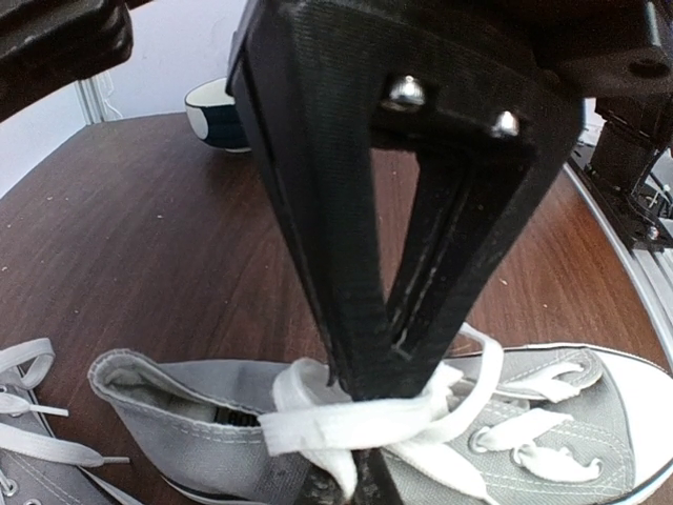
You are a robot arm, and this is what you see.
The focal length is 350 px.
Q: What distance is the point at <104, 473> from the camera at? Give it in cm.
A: The depth is 12.4 centimetres.
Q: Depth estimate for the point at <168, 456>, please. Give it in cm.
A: Close to 9.1 centimetres.
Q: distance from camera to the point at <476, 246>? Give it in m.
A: Roughly 0.064 metres from the viewpoint.
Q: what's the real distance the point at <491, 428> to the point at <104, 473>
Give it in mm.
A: Roughly 174 millimetres in a straight line.
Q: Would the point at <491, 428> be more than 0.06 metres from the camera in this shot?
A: yes
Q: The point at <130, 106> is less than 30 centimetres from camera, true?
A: no
